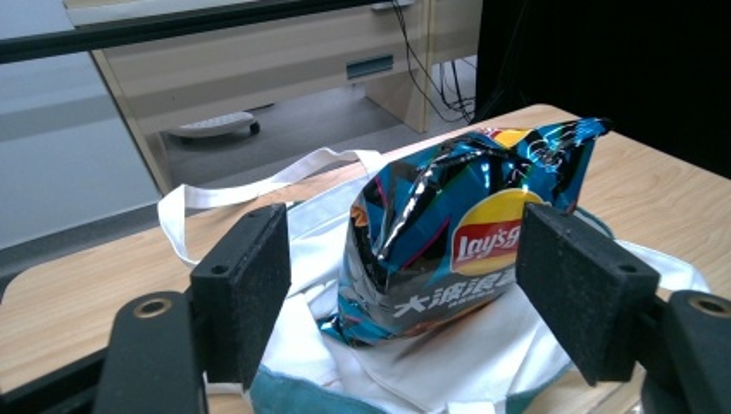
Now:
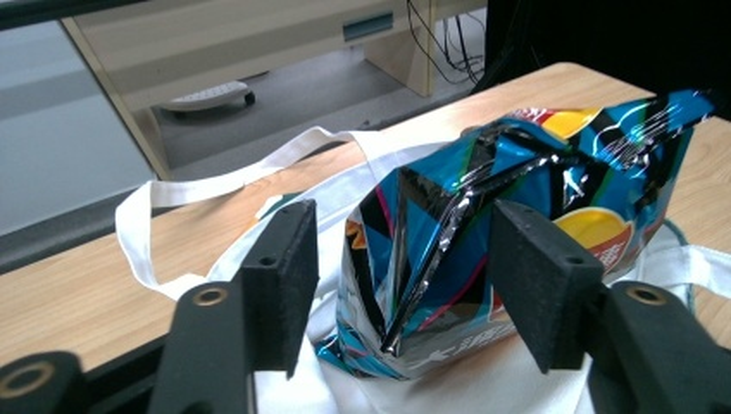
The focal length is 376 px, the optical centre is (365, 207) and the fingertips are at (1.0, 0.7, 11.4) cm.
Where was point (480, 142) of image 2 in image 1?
[446, 144]
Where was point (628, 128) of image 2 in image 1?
[549, 141]
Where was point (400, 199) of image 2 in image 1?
[391, 180]
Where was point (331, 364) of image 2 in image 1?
[332, 337]
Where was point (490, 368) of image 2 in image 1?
[461, 333]
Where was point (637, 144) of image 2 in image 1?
[553, 151]
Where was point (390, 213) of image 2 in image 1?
[384, 191]
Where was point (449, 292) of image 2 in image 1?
[420, 241]
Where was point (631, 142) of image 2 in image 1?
[551, 150]
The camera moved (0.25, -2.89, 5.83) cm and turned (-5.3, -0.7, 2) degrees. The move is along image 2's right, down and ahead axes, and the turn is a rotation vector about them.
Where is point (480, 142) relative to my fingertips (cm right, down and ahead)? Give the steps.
Same point in image 1: (446, 144)
Lens distortion: small
With the camera's turn undone = (446, 144) rotated by (5.3, 0.7, -2) degrees = (450, 104)
Disparity in y = 104 − 142 = -38 px
Pixels from centre = 104 − 207 = -103 px
Depth = (focal length × move down − pixels from centre × move ahead) ÷ disparity = (376 × (-2.89) − (-103) × 5.83) ÷ (-38) = (-1086.64 − (-600.49)) ÷ (-38) = -486.15 ÷ (-38) = 12.8 cm
Right of the camera = (x − centre x) × depth ÷ focal length = (480 − 365) × 12.8 ÷ 376 = 3.9 cm
Down from the camera = (y − centre y) × depth ÷ focal length = (142 − 207) × 12.8 ÷ 376 = -2.2 cm
Offset = (right, down, depth) − fingertips = (3.9, -2.2, 12.8) − (1.0, 0.7, 11.4) = (2.9, -2.9, 1.4) cm
If I closed now, would that point be between the fingertips? no
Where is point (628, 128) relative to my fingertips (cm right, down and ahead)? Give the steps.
Same point in image 1: (549, 141)
Lens distortion: small
With the camera's turn undone = (549, 141) rotated by (5.3, 0.7, -2) degrees = (556, 97)
Disparity in x = 556 − 628 = -72 px
Pixels from centre = 556 − 365 = 191 px
Depth = (focal length × move right − pixels from centre × move ahead) ÷ disparity = (376 × 0.25 − 191 × 5.83) ÷ (-72) = (94 − 1113.53) ÷ (-72) = -1019.53 ÷ (-72) = 14.2 cm
Right of the camera = (x − centre x) × depth ÷ focal length = (628 − 365) × 14.2 ÷ 376 = 9.9 cm
Down from the camera = (y − centre y) × depth ÷ focal length = (128 − 207) × 14.2 ÷ 376 = -3.0 cm
Offset = (right, down, depth) − fingertips = (9.9, -3.0, 14.2) − (1.0, 0.7, 11.4) = (8.9, -3.7, 2.8) cm
If I closed now, would that point be between the fingertips? no
